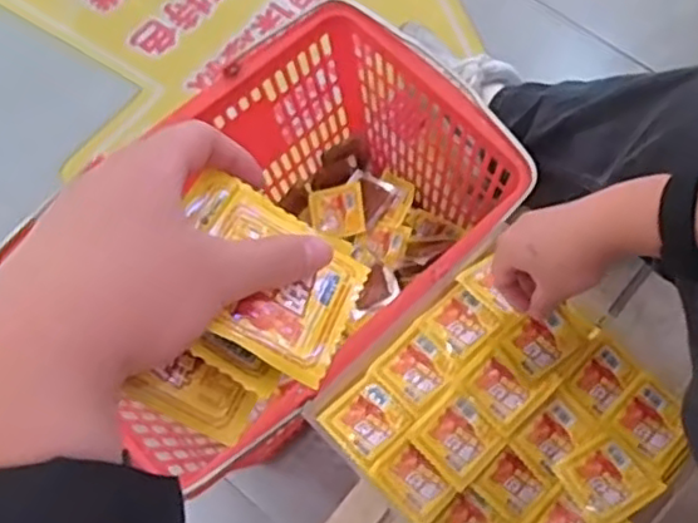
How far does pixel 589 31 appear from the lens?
1.085 m

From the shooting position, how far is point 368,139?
977mm

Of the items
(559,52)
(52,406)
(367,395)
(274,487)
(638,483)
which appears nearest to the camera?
(52,406)

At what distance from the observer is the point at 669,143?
540 mm

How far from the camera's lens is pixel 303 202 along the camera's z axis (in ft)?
3.252

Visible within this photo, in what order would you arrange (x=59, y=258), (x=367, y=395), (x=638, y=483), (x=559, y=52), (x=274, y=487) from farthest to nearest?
(x=559, y=52) → (x=274, y=487) → (x=367, y=395) → (x=638, y=483) → (x=59, y=258)

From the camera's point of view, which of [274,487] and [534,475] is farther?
[274,487]

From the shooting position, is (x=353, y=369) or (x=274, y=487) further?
(x=274, y=487)

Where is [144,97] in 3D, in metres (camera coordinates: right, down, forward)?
(-0.295, -0.241, 1.137)

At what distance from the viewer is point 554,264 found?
1.693 ft

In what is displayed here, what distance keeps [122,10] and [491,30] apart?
1.880 ft

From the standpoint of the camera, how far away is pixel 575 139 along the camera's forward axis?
2.362 feet

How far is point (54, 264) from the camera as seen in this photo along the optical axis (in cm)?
23.4

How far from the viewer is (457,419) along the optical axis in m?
0.627

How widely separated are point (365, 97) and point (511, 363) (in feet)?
1.413

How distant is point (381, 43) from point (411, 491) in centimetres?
47.4

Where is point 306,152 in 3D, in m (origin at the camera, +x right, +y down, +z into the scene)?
(-0.051, -0.139, 0.958)

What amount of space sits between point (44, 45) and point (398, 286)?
689 mm

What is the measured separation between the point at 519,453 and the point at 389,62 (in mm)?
440

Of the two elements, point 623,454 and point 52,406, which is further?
point 623,454

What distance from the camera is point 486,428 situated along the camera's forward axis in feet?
2.052

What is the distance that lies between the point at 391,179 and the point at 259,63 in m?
0.245

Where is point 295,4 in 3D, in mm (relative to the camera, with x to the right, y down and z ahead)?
(-79, -400, 1179)
